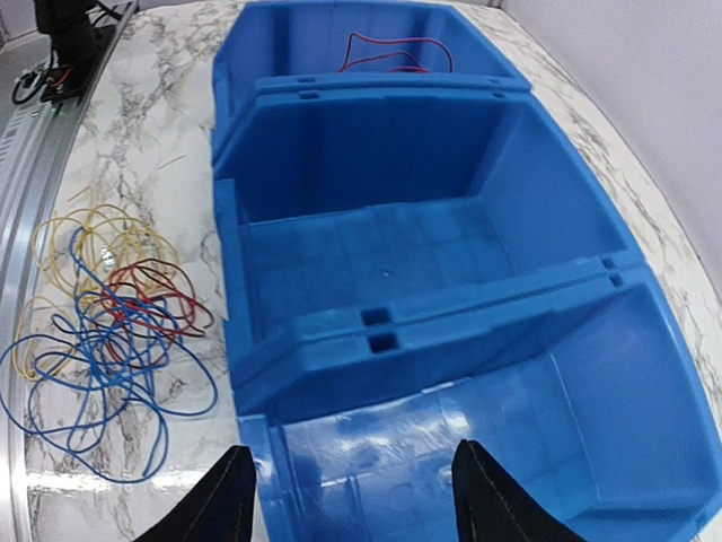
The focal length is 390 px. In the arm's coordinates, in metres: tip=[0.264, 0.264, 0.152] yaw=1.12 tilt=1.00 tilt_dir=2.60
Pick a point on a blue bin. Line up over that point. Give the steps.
Blue bin: at (282, 45)
Where the gripper would land: (322, 473)
Error right in the picture ≈ -0.052 m
Error up in the picture ≈ 0.337 m
Picture right, in the arm's axes = (cos(yaw), sin(yaw)) = (cos(1.12), sin(1.12)) = (0.436, 0.900)
Picture up, in the arm's axes = (-sin(yaw), cos(yaw)) = (-0.900, 0.436)
Move = error right × picture right + error up × picture up = -0.052 × (0.436, 0.900) + 0.337 × (-0.900, 0.436) = (-0.326, 0.100) m
Goal = tip + move = (0.264, 0.264) + (-0.326, 0.100) = (-0.062, 0.364) m
Length of the move = √((-0.326)² + 0.100²) = 0.341 m
Already lined up (within 0.02 m)? 0.341 ≥ 0.02, so no
